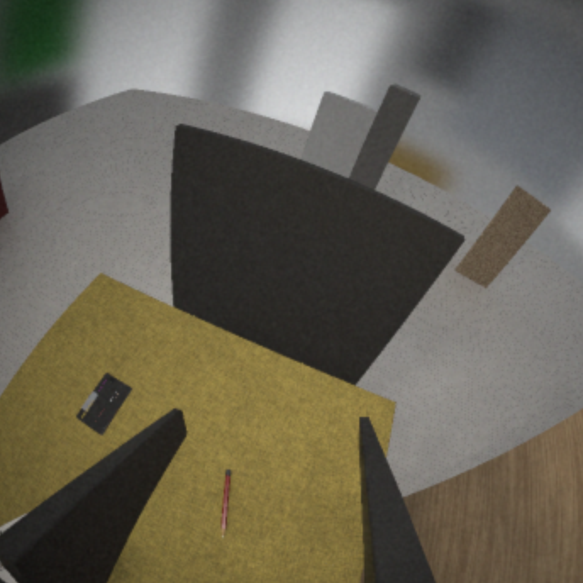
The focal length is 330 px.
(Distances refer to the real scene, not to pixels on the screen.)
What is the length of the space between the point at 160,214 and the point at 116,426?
214.5 centimetres

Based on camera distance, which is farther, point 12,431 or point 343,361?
point 343,361

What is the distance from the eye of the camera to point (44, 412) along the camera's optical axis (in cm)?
37.0

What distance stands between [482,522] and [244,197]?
2.798 feet

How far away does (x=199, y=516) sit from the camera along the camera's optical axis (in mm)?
333

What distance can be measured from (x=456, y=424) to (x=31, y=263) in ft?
9.305

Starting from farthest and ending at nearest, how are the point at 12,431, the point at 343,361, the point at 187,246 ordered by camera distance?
the point at 343,361, the point at 187,246, the point at 12,431

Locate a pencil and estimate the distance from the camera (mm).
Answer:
(226, 502), 348 mm

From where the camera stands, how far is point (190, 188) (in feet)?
2.301

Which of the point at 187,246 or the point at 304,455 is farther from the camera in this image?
the point at 187,246

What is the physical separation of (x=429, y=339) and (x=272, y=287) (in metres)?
1.550

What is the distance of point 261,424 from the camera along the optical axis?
0.442 meters

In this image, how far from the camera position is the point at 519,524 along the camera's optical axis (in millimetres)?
373

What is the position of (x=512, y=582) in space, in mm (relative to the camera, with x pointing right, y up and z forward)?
(362, -487, 297)

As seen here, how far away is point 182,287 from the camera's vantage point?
930 mm

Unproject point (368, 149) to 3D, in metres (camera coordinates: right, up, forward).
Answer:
(0.485, 0.978, 2.057)

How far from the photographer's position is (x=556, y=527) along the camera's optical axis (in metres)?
0.291

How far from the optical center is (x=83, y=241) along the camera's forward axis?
75.82 inches

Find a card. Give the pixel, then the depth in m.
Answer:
(104,404), 0.406 m
